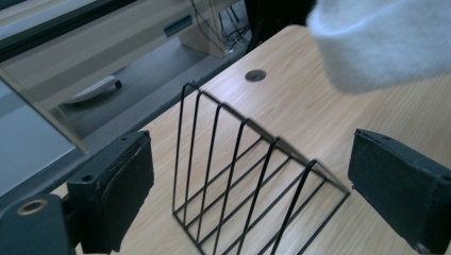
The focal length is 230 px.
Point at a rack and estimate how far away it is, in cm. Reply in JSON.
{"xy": [245, 198], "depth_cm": 33.1}
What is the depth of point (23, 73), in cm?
105.0
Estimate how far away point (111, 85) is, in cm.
175.1
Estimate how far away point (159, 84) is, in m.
1.720
